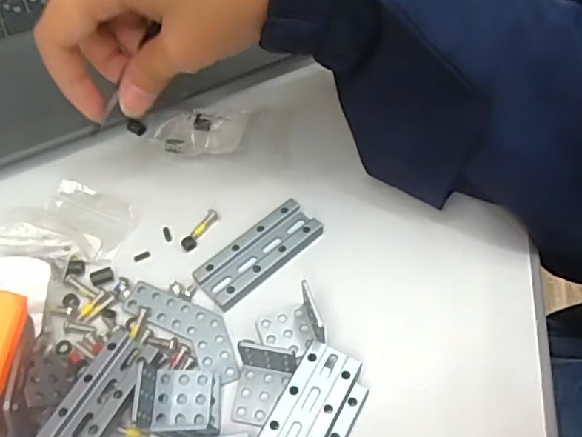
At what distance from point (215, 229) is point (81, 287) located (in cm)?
7.1

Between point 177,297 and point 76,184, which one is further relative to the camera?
point 76,184

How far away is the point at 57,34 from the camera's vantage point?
9.53 inches

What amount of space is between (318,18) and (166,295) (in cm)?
14.2

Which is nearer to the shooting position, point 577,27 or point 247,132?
point 577,27

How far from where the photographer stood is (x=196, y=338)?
0.262 metres

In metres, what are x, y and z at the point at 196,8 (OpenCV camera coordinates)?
(-0.037, -0.083, 0.230)

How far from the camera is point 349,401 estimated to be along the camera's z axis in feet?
0.781

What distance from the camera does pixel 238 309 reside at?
0.891 feet

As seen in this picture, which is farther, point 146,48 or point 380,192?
point 380,192

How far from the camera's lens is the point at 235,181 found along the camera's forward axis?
1.011 ft

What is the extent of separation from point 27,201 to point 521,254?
0.837 ft

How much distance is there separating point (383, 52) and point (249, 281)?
119 millimetres

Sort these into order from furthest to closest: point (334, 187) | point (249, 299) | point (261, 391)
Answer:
point (334, 187)
point (249, 299)
point (261, 391)

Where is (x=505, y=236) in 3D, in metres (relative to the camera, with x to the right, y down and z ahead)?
(0.105, 0.009, 0.284)

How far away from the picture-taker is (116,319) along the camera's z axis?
270 millimetres

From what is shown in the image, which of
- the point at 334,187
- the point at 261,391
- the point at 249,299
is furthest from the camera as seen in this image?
the point at 334,187

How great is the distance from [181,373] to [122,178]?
11.9cm

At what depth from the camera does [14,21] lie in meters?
0.375

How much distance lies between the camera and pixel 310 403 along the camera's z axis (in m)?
0.235

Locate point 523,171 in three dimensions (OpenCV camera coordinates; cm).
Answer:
(11.2, -2.3, 27.9)

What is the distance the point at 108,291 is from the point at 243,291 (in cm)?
6.4

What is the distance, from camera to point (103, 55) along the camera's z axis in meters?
0.283
